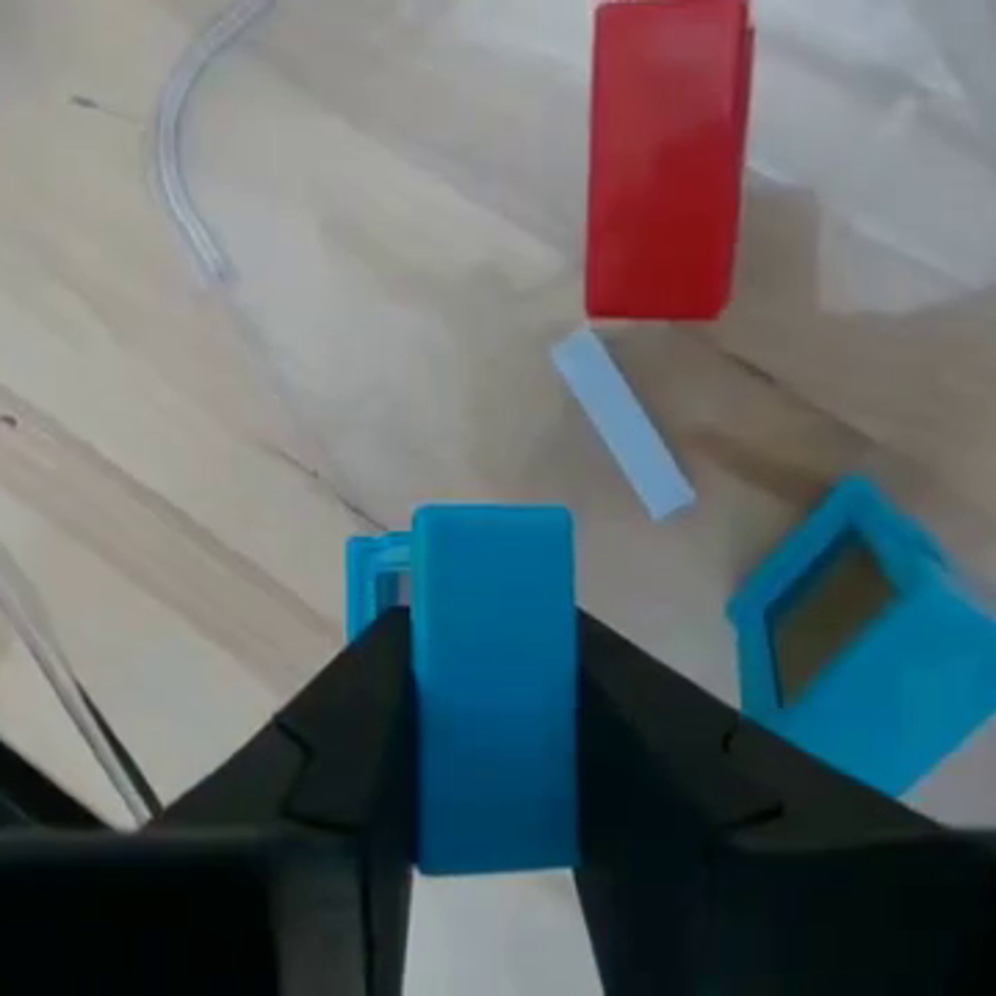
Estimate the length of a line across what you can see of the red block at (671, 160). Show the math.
Physical size ≈ 1.8 cm
Opposite edges: (591, 158), (745, 162)
Size in pixels = √((745 − 591)² + (162 − 158)²) = 154 px
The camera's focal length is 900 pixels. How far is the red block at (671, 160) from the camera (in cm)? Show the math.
Distance from the camera = focal length × physical size ÷ size in pixels = 900 × 1.8 ÷ 154 = 10.5 cm
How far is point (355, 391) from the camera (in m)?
0.19
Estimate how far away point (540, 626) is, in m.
0.09
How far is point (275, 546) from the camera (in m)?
0.20
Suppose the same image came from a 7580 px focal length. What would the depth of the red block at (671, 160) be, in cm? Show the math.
Distance from the camera = focal length × physical size ÷ size in pixels = 7580 × 1.8 ÷ 154 = 88.6 cm
